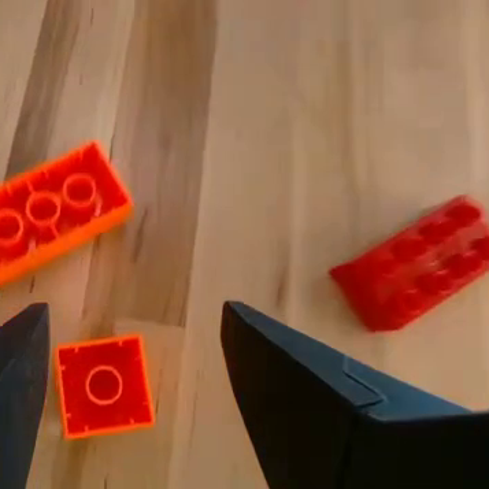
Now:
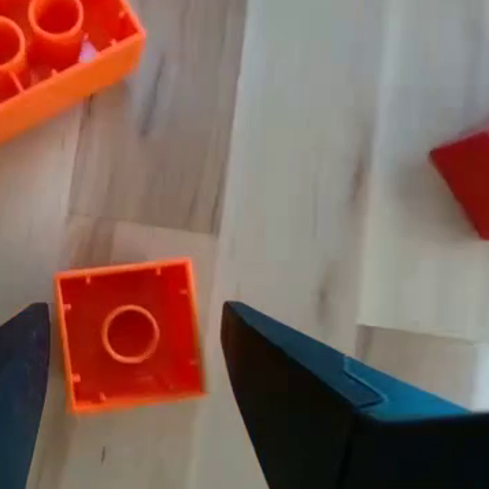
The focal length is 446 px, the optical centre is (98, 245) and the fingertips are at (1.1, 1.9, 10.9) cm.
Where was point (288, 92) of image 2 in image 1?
[230, 234]
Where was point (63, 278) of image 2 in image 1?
[61, 348]
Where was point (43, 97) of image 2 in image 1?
[69, 240]
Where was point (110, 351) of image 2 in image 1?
[90, 397]
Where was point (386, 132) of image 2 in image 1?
[298, 258]
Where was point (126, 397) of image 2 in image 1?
[102, 428]
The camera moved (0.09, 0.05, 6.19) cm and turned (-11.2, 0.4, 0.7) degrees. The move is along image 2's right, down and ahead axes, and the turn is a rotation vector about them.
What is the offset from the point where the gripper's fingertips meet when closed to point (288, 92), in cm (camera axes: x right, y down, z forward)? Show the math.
In image 1: (230, 234)
Lens distortion: small
Without the rotation = (230, 234) rotated by (11.2, -0.4, -0.7) degrees = (229, 144)
Shift in x = 229 - 288 = -59 px
Pixels from centre = 229 - 98 = 131 px
Depth = (focal length * move right - pixels from centre * move ahead) / shift = (446 * 0.09 - 131 * 6.19) / (-59) = (40.14 - 810.89) / (-59) = -770.75 / (-59) = 13.1 cm
Right of the camera = (x - centre x) * depth / focal length = (288 - 98) * 13.1 / 446 = 5.6 cm
Down from the camera = (y - centre y) * depth / focal length = (92 - 245) * 13.1 / 446 = -4.5 cm
Offset = (right, down, depth) - fingertips = (5.6, -4.5, 13.1) - (1.1, 1.9, 10.9) = (4.5, -6.4, 2.2) cm
Is that point where the fingertips would close? no
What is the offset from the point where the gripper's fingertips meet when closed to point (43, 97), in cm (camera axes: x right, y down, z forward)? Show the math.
In image 1: (69, 240)
Lens distortion: small
Without the rotation = (69, 240) rotated by (11.2, -0.4, -0.7) degrees = (65, 152)
Shift in y = 152 - 97 = 55 px
Pixels from centre = 152 - 245 = -93 px
Depth = (focal length * move down - pixels from centre * move ahead) / shift = (446 * 0.05 - (-93) * 6.19) / 55 = (22.3 - (-575.67)) / 55 = 597.97 / 55 = 10.9 cm
Right of the camera = (x - centre x) * depth / focal length = (43 - 98) * 10.9 / 446 = -1.3 cm
Down from the camera = (y - centre y) * depth / focal length = (97 - 245) * 10.9 / 446 = -3.6 cm
Offset = (right, down, depth) - fingertips = (-1.3, -3.6, 10.9) - (1.1, 1.9, 10.9) = (-2.4, -5.5, 0.0) cm
Is that point where the fingertips would close? no
